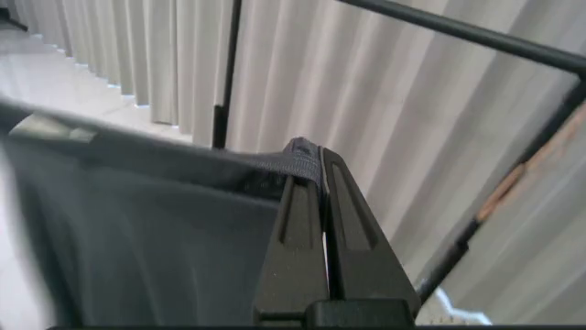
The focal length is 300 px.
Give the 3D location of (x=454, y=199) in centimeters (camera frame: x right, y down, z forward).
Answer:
(65.8, 13.9, 117.7)

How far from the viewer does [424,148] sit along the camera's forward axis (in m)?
1.196

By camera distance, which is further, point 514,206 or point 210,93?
point 210,93

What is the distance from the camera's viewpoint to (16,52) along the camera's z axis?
2.556 meters

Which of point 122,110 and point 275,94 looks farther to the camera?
point 122,110

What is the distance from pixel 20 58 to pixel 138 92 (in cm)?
123.7

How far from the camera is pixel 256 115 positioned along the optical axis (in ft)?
5.601

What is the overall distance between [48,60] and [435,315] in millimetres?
3451

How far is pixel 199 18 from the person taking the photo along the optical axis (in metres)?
1.616

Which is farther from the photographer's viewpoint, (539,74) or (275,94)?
(275,94)

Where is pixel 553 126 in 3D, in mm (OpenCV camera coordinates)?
(419, -61, 464)

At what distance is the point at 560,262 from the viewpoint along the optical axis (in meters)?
1.038

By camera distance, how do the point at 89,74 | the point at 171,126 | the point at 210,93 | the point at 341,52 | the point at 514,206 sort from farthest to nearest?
1. the point at 89,74
2. the point at 171,126
3. the point at 210,93
4. the point at 341,52
5. the point at 514,206

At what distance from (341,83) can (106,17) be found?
1.838 meters

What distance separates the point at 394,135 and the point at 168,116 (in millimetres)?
1607

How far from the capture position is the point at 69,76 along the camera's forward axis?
94.77 inches

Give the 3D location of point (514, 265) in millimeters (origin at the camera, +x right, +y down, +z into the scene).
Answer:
(874, 395, 1140)

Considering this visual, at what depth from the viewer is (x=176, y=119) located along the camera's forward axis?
6.927 ft

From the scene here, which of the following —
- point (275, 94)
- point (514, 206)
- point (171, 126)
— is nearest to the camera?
point (514, 206)

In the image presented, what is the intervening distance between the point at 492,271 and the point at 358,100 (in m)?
0.897

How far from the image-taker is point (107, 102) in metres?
2.225

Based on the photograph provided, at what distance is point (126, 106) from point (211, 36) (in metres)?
1.035

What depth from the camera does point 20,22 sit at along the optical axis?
3002 millimetres
